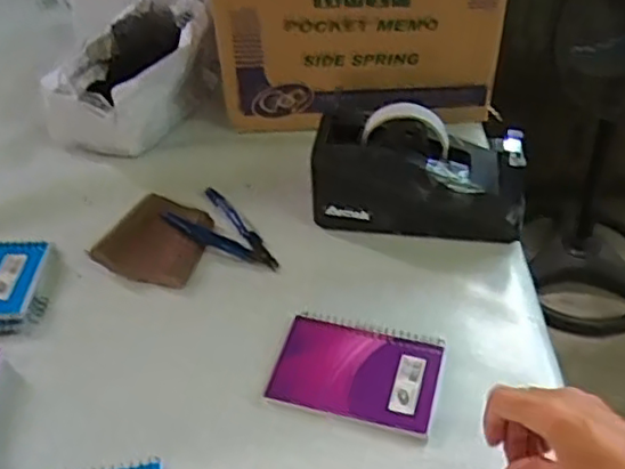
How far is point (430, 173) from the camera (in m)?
0.642
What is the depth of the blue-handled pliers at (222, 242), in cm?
67.7
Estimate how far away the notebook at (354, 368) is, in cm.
56.8
